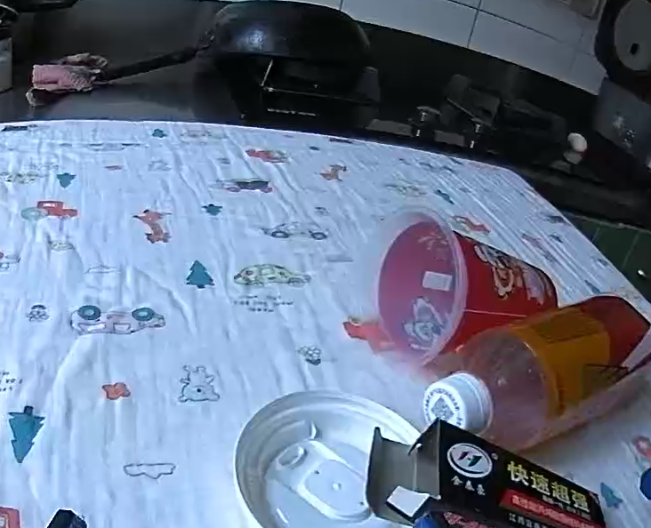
Prompt: camera to the spot at 360,464 distance pls
Response: about 9.6 in

Prompt: Distance from the spot at 39,248 to the spot at 52,30?
Response: about 32.4 in

Prompt: Find the difference in distance from the camera, the spot at 52,30 versus the spot at 156,371.
Response: about 26.1 in

Prompt: depth of the spot at 39,248
Response: about 13.5 in

Prompt: What's the straight distance from the spot at 4,184 over to the spot at 156,371?
Response: about 10.8 in

Prompt: Range to the spot at 4,184?
Response: about 16.5 in

